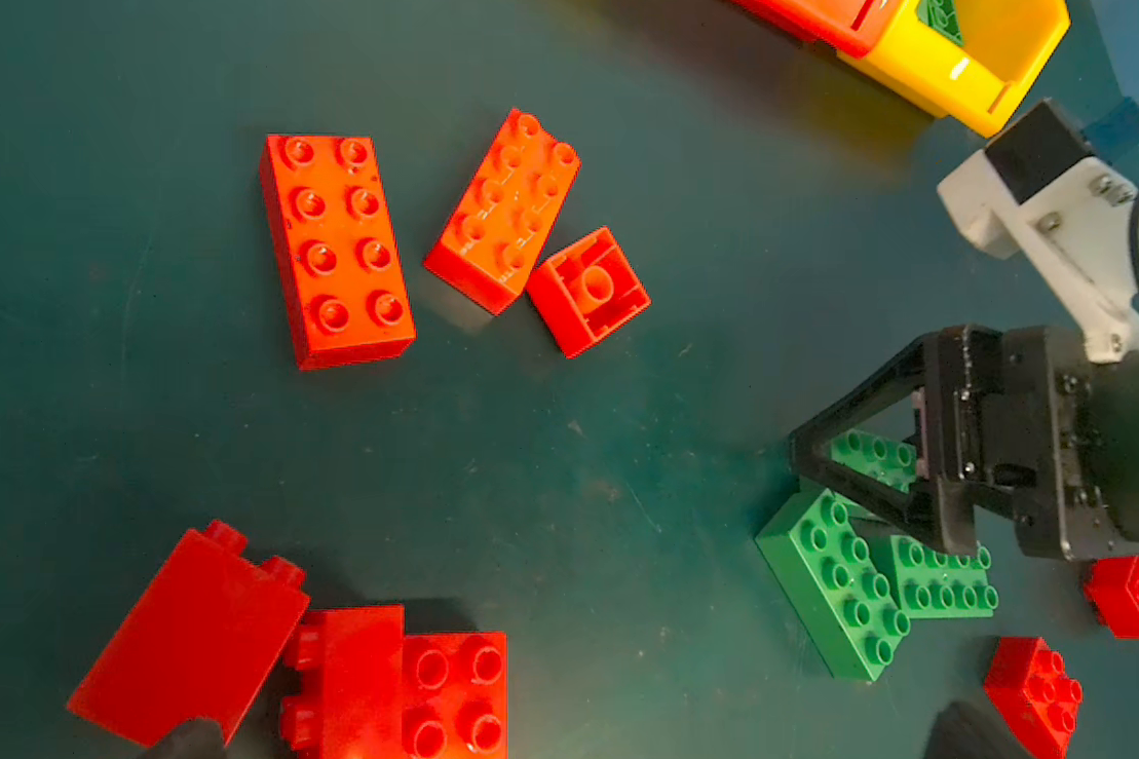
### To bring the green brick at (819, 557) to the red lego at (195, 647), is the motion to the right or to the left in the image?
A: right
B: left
B: left

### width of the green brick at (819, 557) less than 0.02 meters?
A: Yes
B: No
B: No

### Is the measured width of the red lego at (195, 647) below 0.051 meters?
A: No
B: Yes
B: Yes

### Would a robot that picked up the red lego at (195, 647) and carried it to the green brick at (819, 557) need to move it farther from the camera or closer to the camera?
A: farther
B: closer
A: farther

